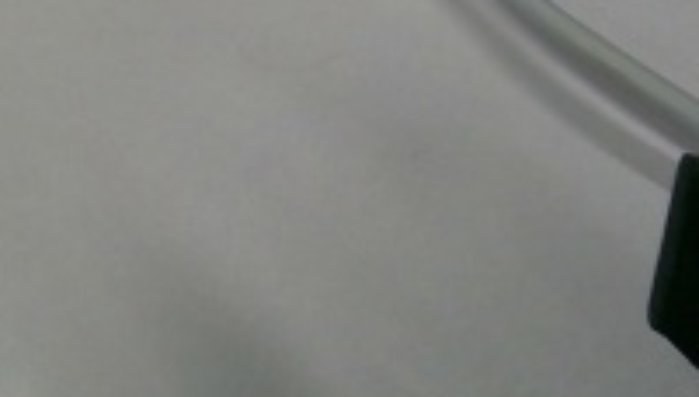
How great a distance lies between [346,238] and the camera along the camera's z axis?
176mm

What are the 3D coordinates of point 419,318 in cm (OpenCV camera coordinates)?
(1.3, 2.4, 16.5)

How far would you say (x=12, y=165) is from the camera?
19.7 cm

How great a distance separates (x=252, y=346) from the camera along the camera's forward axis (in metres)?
0.165

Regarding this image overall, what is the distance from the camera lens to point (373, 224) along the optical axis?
0.177m

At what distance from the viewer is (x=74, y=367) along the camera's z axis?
16.6 cm

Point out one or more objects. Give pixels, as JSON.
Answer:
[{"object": "cord", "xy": [533, 8]}]

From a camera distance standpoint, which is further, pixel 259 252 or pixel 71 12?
pixel 71 12

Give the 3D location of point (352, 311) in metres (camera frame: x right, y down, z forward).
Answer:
(0.000, 0.024, 0.167)

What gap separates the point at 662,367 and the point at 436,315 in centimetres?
4.1

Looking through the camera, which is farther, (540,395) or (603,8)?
(603,8)

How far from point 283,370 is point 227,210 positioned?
4.2cm

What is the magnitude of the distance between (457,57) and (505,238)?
0.170ft

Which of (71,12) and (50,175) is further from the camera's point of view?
(71,12)

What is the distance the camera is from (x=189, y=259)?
177 millimetres

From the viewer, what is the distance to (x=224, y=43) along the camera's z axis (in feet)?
0.690

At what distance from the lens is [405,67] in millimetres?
198
